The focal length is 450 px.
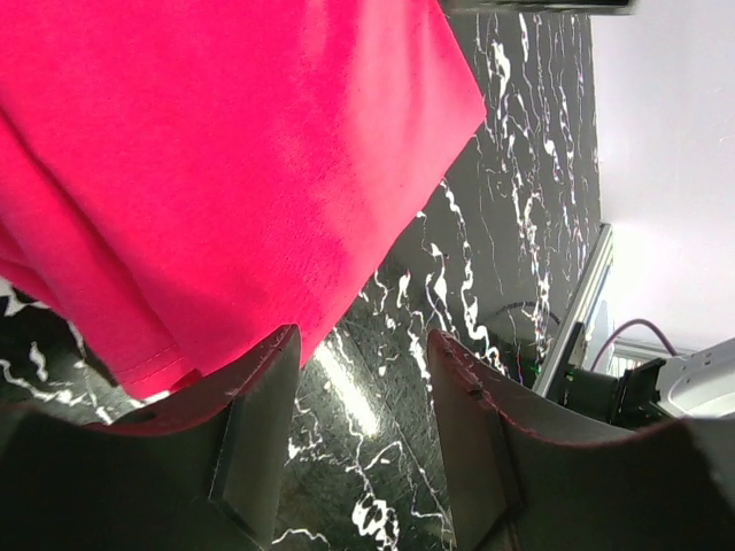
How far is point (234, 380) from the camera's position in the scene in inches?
3.75

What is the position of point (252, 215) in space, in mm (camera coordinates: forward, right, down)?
(154, -40, -22)

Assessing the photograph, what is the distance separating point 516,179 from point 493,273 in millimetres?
90

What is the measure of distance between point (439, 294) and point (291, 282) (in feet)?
0.567

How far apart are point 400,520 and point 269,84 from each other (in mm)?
299

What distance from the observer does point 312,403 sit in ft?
0.764

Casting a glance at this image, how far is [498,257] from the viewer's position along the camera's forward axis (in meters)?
0.398

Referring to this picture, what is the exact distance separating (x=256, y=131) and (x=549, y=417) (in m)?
0.125

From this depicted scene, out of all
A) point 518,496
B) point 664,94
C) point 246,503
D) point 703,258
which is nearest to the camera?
point 518,496

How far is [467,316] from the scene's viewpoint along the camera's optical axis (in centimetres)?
36.4

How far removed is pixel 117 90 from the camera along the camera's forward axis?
121 millimetres

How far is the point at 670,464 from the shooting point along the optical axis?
0.037m

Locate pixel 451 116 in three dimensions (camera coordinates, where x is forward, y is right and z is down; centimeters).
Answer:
(22.4, 4.2, -8.2)

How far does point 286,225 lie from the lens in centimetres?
16.4

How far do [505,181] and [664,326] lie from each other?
63.7 centimetres

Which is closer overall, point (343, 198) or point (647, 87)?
point (343, 198)

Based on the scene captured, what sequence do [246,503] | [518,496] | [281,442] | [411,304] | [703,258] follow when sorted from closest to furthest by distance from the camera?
[518,496], [246,503], [281,442], [411,304], [703,258]

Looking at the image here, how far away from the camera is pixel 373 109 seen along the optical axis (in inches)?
7.04

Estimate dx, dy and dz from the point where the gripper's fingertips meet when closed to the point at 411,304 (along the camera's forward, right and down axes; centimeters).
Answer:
(14.6, 3.0, -0.3)

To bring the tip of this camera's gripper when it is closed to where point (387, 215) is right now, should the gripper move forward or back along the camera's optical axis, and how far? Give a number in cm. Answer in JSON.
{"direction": "forward", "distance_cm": 4.8}

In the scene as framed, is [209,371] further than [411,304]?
No

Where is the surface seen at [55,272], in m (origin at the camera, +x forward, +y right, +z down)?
(0.122, -0.086, -0.002)

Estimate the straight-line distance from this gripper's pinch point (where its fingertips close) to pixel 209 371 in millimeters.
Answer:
55

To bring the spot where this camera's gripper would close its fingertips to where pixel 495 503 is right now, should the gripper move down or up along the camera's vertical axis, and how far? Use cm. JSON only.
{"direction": "down", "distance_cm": 1.8}

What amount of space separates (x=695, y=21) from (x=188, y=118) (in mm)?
625

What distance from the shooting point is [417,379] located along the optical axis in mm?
313

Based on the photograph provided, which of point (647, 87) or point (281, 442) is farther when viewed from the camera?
point (647, 87)
